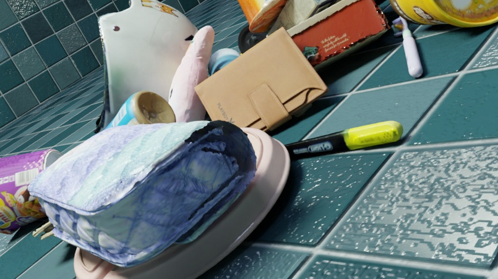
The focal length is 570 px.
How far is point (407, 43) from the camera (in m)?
0.634
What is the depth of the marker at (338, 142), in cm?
50.0
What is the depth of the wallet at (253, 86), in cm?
65.7
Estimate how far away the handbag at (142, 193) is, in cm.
48.4
